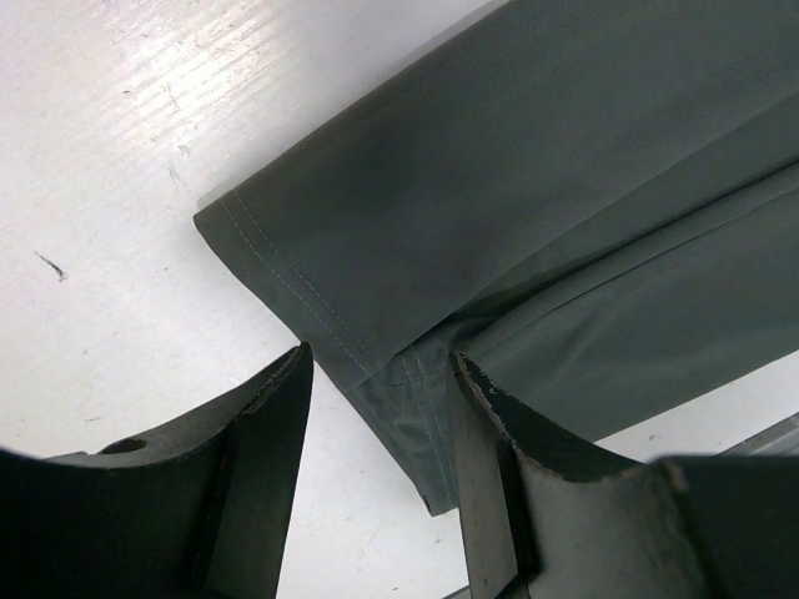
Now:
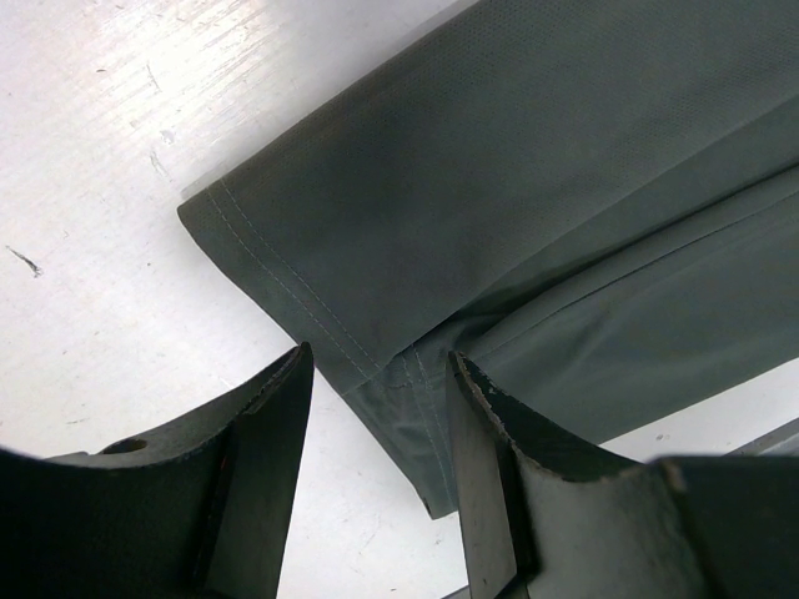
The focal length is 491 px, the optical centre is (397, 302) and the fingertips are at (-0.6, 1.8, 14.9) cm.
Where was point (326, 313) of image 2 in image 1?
[330, 314]
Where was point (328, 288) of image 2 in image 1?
[332, 291]
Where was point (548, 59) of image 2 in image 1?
[534, 79]
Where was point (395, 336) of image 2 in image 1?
[395, 335]
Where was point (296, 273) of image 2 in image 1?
[302, 277]
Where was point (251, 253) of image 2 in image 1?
[261, 258]
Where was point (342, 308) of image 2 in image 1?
[345, 310]
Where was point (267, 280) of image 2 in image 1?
[276, 282]
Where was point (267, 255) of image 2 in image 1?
[276, 259]
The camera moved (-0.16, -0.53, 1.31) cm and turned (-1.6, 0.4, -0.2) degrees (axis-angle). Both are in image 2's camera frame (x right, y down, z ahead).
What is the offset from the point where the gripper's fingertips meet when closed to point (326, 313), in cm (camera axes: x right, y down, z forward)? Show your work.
Same point in image 1: (330, 314)
Lens distortion: small
Corrected for the turn = (330, 314) rotated by (1.6, -0.4, 0.2) degrees = (327, 300)
Disparity in y = 300 - 313 = -13 px
Pixels from centre = 300 - 302 = -2 px
Depth = (focal length · move down - pixels from centre · move ahead) / disparity = (491 · (-0.53) - (-2) · 1.31) / (-13) = (-260.23 - (-2.62)) / (-13) = -257.61 / (-13) = 19.8 cm
Right of the camera = (x - centre x) · depth / focal length = (326 - 397) · 19.8 / 491 = -2.9 cm
Down from the camera = (y - centre y) · depth / focal length = (313 - 302) · 19.8 / 491 = 0.4 cm
From the fingertips = (right, down, depth) - fingertips = (-2.9, 0.4, 19.8) - (-0.6, 1.8, 14.9) = (-2.3, -1.4, 4.9) cm
Between the fingers? no
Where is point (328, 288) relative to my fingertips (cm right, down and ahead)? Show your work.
Same point in image 1: (332, 291)
Lens distortion: small, but the shift is too small to rely on once the turn is undone
Estimated depth ≈ 19.0 cm
Right of the camera = (x - centre x) · depth / focal length = (328 - 397) · 19.0 / 491 = -2.7 cm
Down from the camera = (y - centre y) · depth / focal length = (288 - 302) · 19.0 / 491 = -0.5 cm
From the fingertips = (right, down, depth) - fingertips = (-2.7, -0.5, 19.0) - (-0.6, 1.8, 14.9) = (-2.1, -2.3, 4.1) cm
Between the fingers? no
